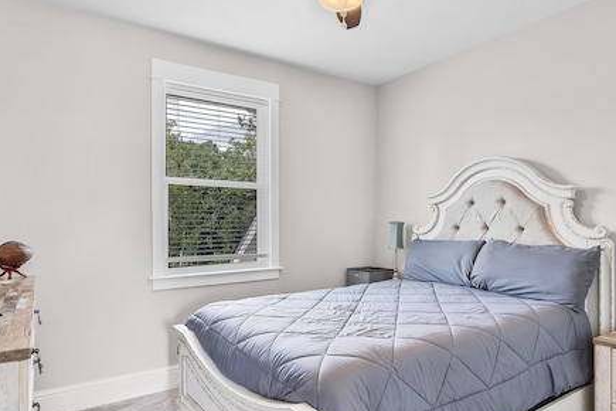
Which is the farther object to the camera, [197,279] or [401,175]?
[401,175]

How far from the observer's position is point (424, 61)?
375 cm

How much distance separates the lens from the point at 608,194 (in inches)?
100

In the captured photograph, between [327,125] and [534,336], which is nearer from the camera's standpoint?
[534,336]

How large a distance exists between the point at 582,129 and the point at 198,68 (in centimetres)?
272

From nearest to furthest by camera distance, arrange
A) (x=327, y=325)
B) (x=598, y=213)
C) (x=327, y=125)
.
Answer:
1. (x=327, y=325)
2. (x=598, y=213)
3. (x=327, y=125)

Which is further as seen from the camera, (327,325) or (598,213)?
(598,213)

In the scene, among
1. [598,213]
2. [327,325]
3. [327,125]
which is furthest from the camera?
[327,125]

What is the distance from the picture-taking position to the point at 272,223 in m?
3.72

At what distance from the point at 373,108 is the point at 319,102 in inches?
26.5

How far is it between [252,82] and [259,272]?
1.56m

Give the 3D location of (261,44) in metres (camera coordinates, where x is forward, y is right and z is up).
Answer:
(3.41, -0.34, 1.22)

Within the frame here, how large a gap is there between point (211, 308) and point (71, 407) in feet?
4.23

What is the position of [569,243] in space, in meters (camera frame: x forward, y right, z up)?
(2.64, 1.67, -0.24)

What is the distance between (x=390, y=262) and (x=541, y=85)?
203 cm

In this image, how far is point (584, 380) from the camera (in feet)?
7.25

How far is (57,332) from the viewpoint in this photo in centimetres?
283

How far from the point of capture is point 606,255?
2463 millimetres

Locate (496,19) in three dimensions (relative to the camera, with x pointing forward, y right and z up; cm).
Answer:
(296, 130, 127)

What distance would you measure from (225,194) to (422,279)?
171cm

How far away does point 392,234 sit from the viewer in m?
3.81

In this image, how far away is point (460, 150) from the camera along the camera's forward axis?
3528mm

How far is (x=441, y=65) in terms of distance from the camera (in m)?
3.73
